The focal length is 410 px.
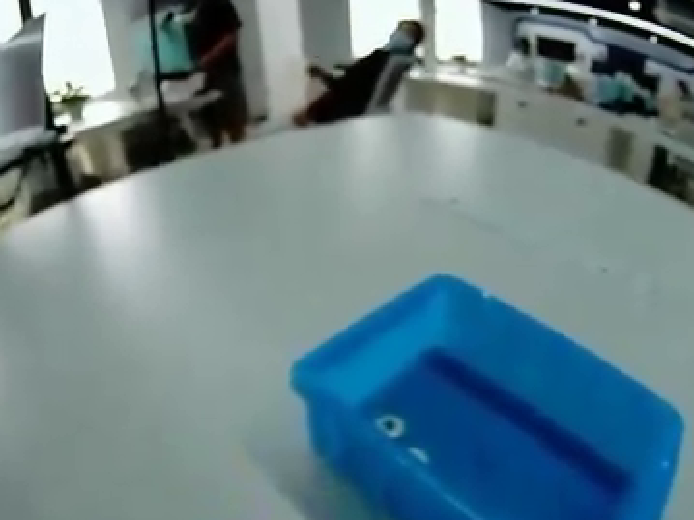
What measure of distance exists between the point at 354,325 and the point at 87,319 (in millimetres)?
236

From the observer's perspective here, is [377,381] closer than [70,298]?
Yes

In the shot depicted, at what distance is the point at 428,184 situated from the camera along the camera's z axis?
0.555m

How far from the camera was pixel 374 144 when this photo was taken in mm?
754

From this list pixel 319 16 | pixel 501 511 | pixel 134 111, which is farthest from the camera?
pixel 319 16

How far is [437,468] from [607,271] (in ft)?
1.035

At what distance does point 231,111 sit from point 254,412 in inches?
91.14

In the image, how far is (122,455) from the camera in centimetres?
18.1

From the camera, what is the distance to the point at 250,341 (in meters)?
0.270

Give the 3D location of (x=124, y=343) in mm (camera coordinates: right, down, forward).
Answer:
(-163, 57, 264)

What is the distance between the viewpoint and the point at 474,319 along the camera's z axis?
231 mm

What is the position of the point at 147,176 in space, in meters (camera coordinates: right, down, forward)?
(-0.336, -0.156, 0.639)

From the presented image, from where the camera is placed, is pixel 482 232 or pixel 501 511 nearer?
pixel 501 511

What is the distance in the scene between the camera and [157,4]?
134.5cm

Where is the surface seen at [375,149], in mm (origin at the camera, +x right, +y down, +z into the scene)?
(55, -199, 716)

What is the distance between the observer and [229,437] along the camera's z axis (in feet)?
0.651

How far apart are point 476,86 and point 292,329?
9.675 ft

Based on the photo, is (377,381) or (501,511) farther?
(377,381)

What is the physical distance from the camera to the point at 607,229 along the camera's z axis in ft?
1.550

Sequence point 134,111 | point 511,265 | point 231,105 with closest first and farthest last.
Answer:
point 511,265 < point 134,111 < point 231,105

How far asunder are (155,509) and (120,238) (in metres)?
0.350

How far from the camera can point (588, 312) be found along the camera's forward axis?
308 mm

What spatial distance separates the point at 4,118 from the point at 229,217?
2.002ft
